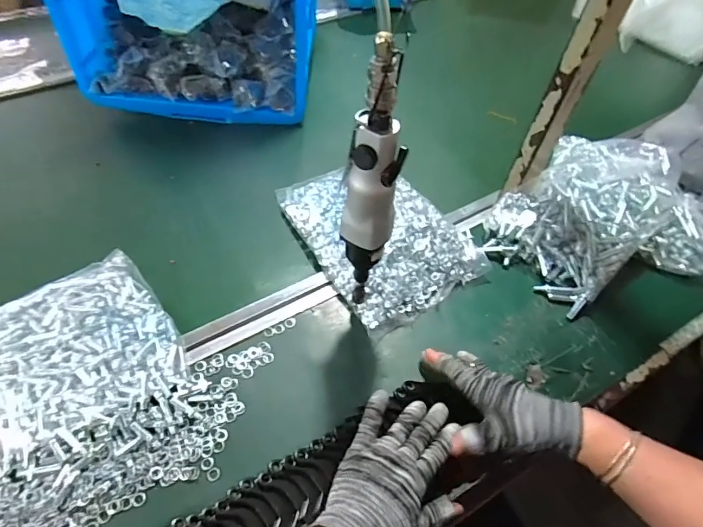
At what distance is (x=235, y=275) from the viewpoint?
589 mm

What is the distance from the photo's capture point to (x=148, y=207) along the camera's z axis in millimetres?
653

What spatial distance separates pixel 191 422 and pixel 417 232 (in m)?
0.359

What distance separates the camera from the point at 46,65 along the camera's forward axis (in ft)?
2.905

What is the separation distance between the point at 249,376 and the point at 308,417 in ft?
0.279

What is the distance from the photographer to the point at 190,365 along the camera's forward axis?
502 mm

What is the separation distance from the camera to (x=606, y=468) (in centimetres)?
39.9

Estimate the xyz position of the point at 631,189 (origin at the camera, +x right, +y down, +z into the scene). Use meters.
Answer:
(0.399, -0.105, 0.621)

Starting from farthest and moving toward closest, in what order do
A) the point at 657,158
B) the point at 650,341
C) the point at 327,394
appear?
1. the point at 657,158
2. the point at 650,341
3. the point at 327,394

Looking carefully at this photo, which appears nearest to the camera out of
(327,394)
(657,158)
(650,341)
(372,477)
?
(372,477)

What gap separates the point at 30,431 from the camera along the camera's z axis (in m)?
0.434

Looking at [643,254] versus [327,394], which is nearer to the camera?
[327,394]

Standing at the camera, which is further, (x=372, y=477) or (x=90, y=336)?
(x=90, y=336)

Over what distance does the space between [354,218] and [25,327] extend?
399 mm

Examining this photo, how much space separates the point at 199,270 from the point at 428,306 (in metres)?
0.311

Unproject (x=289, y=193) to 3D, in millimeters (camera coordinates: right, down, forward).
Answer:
(-94, -106, 661)

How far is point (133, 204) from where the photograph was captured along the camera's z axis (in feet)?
2.149

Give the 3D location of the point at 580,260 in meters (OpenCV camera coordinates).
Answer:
(0.309, -0.004, 0.589)

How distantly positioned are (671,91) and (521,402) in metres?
0.976

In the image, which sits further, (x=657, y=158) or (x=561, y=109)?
(x=657, y=158)

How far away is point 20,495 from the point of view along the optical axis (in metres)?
0.417

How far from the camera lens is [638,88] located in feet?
3.353

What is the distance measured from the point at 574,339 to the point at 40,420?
0.611 meters
